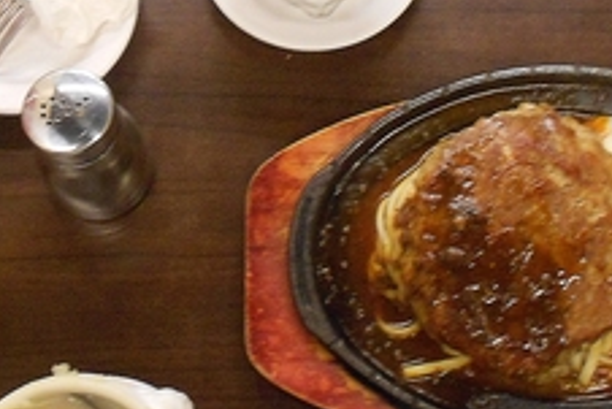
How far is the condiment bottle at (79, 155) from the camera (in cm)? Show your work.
Edge pixels: (51, 72), (123, 216)
True span ≈ 8.3 cm
Span in the image = √((123 - 51)² + (216 - 72)²) = 161 px
Focal length ≈ 1220 px
Distance from the camera = focal length × true span / span in the image = 1220 × 8.3 / 161 = 62.9 cm
